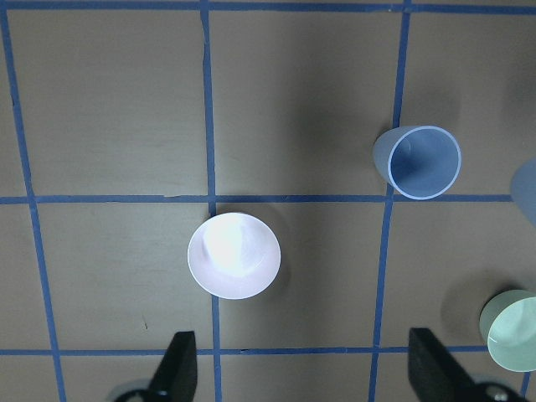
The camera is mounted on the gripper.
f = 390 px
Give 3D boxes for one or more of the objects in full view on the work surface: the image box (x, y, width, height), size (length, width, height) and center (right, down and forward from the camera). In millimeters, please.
blue cup: [374, 126, 87, 74], [80, 80, 89], [166, -51, 460] mm
white bowl: [188, 213, 93, 87], [116, 101, 42], [-44, 71, 519] mm

